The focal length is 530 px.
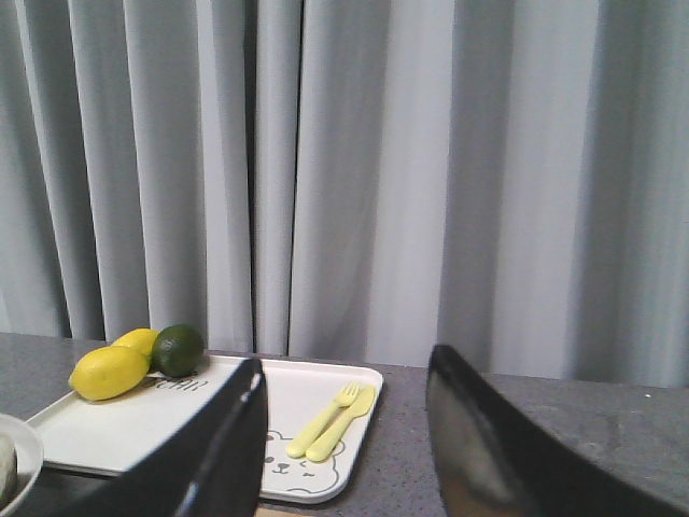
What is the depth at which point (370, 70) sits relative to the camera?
0.733m

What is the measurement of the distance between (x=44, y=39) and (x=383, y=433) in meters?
0.734

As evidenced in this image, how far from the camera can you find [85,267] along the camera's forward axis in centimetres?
87.9

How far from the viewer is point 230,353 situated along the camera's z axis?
31.52 inches

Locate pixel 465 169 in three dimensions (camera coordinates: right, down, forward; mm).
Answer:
(168, -103, 716)

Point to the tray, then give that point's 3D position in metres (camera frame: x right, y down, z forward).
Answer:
(285,404), at (-0.067, 0.191, 0.642)

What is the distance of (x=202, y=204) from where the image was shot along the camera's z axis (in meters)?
0.835

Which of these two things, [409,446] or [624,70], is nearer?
[409,446]

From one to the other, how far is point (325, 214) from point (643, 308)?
0.446 meters

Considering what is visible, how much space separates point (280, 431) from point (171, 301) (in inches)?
13.54

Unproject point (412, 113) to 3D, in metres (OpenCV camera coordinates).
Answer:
(0.097, -0.180, 0.719)

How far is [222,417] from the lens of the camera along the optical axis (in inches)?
3.38

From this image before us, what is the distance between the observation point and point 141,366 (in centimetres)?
67.3

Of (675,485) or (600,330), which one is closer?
(675,485)

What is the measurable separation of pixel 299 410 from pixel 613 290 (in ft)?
1.476

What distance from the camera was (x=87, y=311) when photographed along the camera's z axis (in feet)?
2.928

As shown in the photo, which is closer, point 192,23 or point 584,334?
point 584,334

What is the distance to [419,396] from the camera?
2.174ft
